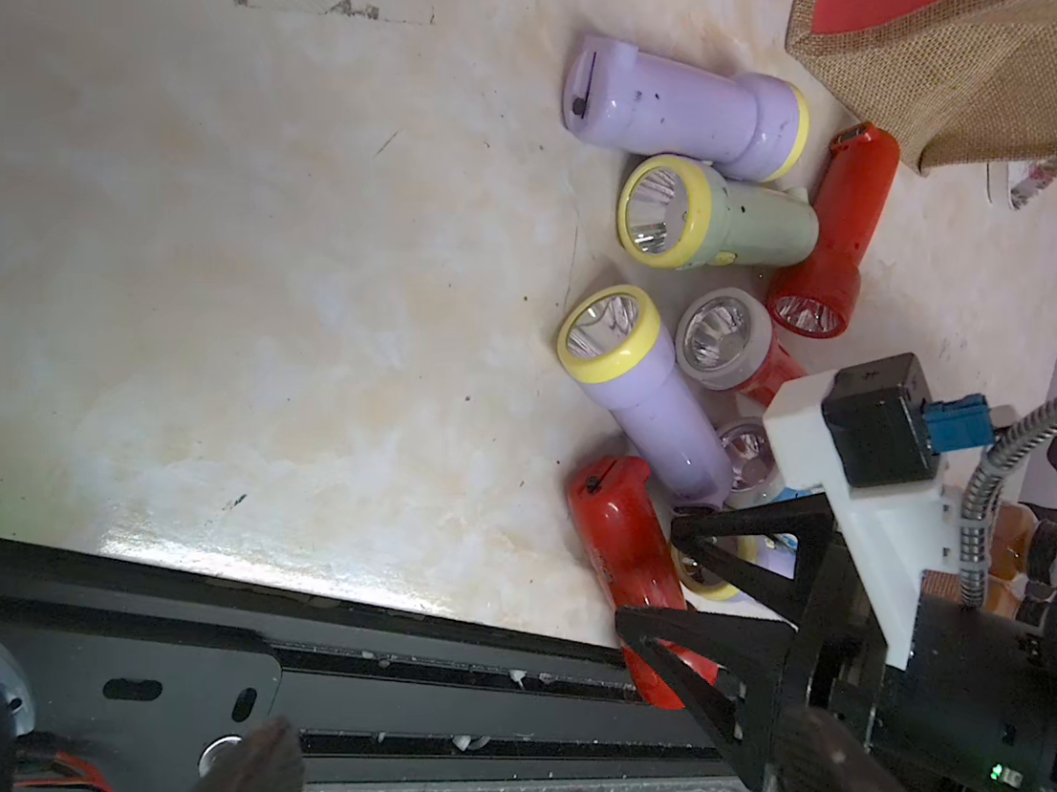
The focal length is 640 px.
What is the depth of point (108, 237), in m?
0.185
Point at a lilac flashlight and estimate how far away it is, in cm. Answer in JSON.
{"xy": [643, 102], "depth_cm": 25.4}
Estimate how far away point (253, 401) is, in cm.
21.6
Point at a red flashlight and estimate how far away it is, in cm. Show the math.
Location: (815, 289)
Opposite edges: (797, 333), (882, 131)
Apparent size = √((882 - 797)² + (333 - 131)²) = 219 px
Physical size ≈ 12.1 cm
Depth = focal length × physical size / apparent size = 640 × 12.1 / 219 = 35.4 cm
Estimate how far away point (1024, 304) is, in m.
0.637
